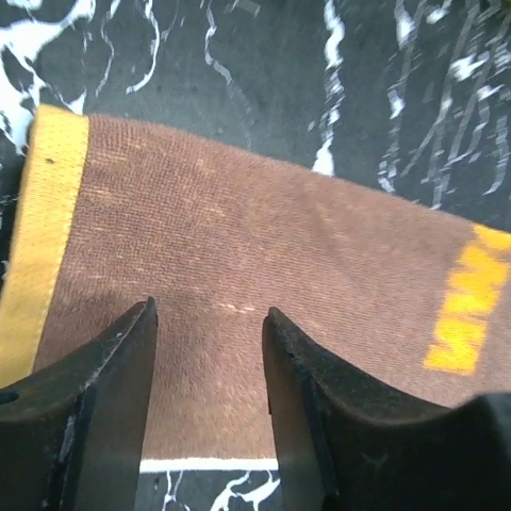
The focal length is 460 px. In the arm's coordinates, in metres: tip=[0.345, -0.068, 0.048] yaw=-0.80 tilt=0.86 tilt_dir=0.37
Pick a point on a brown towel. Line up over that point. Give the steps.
Brown towel: at (464, 313)
Going straight down, the gripper lands at: (184, 305)
Error right in the picture ≈ 0.148 m
Error up in the picture ≈ -0.016 m
Picture right, in the arm's axes = (cos(yaw), sin(yaw)) = (cos(-0.80), sin(-0.80)) = (0.697, -0.717)
Picture up, in the arm's axes = (-sin(yaw), cos(yaw)) = (0.717, 0.697)
Move = error right * picture right + error up * picture up = 0.148 * (0.697, -0.717) + (-0.016) * (0.717, 0.697) = (0.092, -0.117) m
Goal = tip + move = (0.345, -0.068) + (0.092, -0.117) = (0.437, -0.185) m
Length of the move = sqrt(0.092^2 + (-0.117)^2) = 0.149 m
Lined up already (within 0.02 m)? 0.149 >= 0.02, so no
